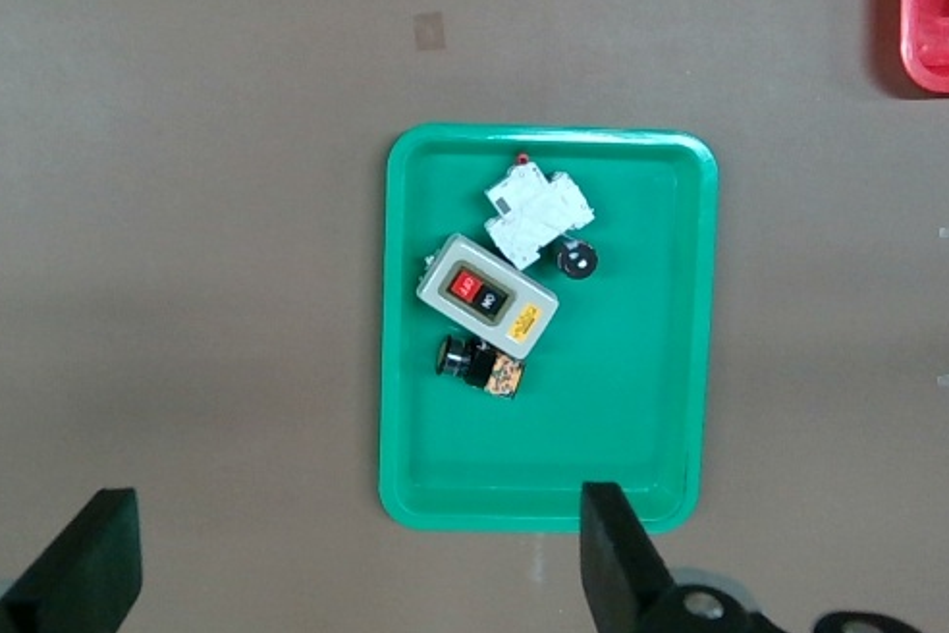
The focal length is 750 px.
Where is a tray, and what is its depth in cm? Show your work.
Pixel: (608, 410)
Edge pixels: (541, 528), (553, 129)
Size in the image = sqrt((553 - 541)**2 + (528 - 129)**2) = 399 px
Physical size ~ 32.6 cm
Distance from the camera = focal length * physical size / size in the image = 750 * 32.6 / 399 = 61.3 cm
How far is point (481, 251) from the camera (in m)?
0.57
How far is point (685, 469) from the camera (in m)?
0.61
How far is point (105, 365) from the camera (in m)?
0.62
